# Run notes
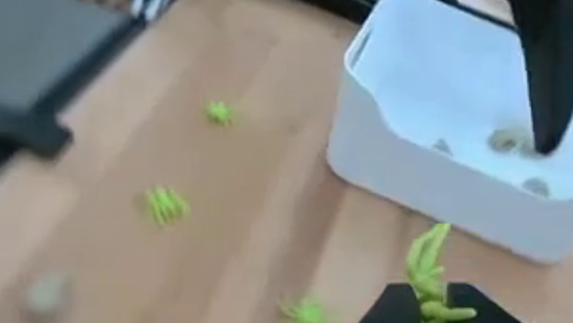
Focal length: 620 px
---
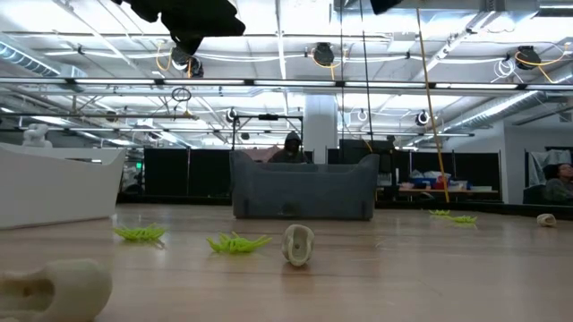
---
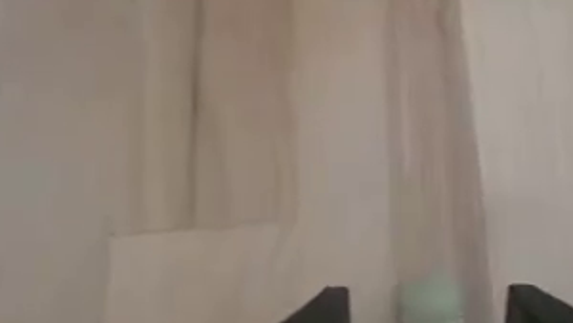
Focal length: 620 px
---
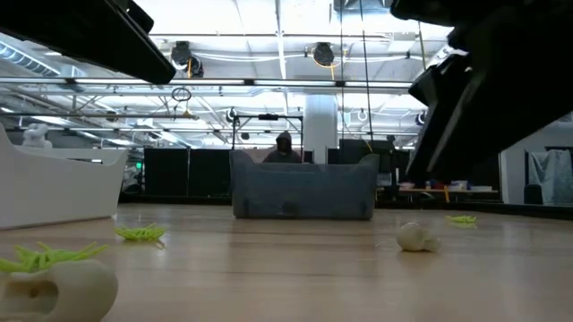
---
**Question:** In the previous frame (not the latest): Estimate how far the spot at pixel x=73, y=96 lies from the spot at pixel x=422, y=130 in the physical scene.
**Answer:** 0.092m.

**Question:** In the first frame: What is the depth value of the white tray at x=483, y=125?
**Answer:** 0.484m.

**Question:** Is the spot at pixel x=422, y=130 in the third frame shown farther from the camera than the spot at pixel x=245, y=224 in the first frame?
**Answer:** No.

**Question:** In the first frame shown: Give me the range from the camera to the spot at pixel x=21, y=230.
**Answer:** 0.345m.

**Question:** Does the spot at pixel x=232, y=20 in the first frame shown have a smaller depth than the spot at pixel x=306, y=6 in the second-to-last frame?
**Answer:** No.

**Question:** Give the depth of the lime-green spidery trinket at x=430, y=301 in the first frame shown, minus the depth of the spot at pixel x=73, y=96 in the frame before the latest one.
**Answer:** -0.079m.

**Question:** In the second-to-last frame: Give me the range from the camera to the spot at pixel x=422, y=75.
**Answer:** 0.165m.

